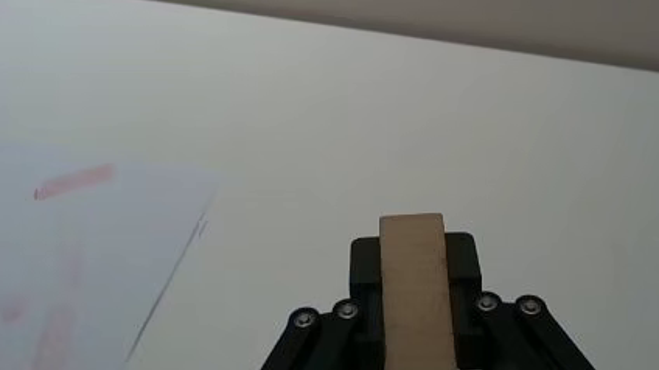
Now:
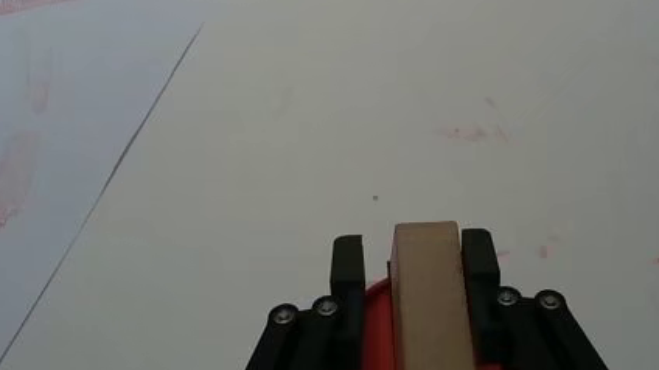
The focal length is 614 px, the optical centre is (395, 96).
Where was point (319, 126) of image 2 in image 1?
[314, 287]
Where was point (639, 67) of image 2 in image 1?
[587, 216]
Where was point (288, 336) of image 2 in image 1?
on the gripper
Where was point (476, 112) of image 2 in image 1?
hidden
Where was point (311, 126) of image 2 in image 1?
[307, 287]
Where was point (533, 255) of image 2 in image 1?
out of view
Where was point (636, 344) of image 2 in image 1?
out of view
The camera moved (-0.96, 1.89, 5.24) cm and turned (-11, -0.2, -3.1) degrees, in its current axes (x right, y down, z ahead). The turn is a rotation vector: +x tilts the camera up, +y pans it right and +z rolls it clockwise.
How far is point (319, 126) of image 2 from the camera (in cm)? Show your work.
In image 1: (314, 287)
Lens distortion: small
Without the rotation = (314, 287) rotated by (11, 0.2, 3.1) degrees = (313, 159)
Disparity in y = 159 - 126 = 33 px
Pixels from centre = 159 - 96 = 63 px
Depth = (focal length * move down - pixels from centre * move ahead) / disparity = (614 * 1.89 - 63 * 5.24) / 33 = (1160.46 - 330.12) / 33 = 830.34 / 33 = 25.2 cm
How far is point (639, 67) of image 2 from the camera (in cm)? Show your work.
In image 1: (587, 216)
Lens distortion: small
Without the rotation = (587, 216) rotated by (11, 0.2, 3.1) degrees = (582, 107)
Disparity in x = 582 - 639 = -57 px
Pixels from centre = 582 - 395 = 187 px
Depth = (focal length * move right - pixels from centre * move ahead) / disparity = (614 * (-0.96) - 187 * 5.24) / (-57) = (-589.44 - 979.88) / (-57) = -1569.32 / (-57) = 27.5 cm
